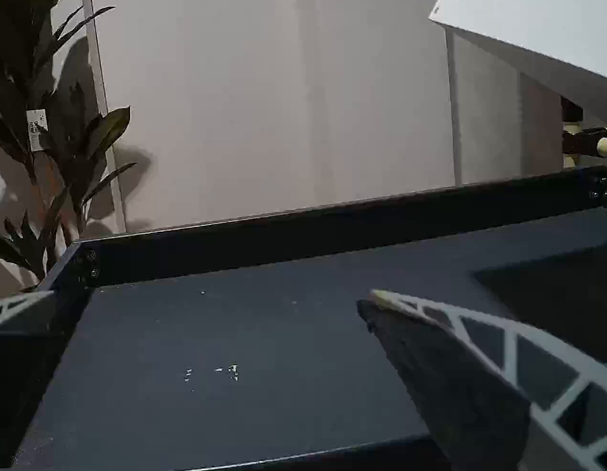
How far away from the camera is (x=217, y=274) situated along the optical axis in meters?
0.52

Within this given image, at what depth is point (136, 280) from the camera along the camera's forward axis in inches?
20.30

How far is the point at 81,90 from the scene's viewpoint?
137.9cm

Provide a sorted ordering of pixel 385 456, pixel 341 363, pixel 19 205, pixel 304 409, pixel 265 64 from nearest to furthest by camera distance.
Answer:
pixel 385 456 → pixel 304 409 → pixel 341 363 → pixel 19 205 → pixel 265 64

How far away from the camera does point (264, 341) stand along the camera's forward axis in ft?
1.27

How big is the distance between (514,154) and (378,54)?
0.89m

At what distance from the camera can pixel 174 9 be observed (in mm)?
1617

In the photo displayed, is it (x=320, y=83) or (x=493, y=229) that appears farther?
(x=320, y=83)

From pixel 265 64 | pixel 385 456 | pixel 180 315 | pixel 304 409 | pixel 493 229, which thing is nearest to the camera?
pixel 385 456

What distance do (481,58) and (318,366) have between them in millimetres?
2017

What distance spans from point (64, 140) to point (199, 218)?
639 mm

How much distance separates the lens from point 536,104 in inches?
84.24

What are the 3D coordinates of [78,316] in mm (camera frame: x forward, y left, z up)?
(440, 219, -86)

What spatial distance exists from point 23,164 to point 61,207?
193mm

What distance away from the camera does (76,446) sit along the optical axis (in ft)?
0.91

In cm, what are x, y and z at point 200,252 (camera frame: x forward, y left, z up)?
(51.9, 11.2, -2.3)

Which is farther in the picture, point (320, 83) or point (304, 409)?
point (320, 83)

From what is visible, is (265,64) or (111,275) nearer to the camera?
(111,275)

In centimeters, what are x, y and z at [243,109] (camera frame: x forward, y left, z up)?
(179.2, 22.0, 49.0)

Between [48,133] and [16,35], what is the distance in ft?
1.03

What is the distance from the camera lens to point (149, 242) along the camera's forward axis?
0.50 metres

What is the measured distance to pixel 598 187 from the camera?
604 millimetres

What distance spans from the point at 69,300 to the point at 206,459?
305 mm
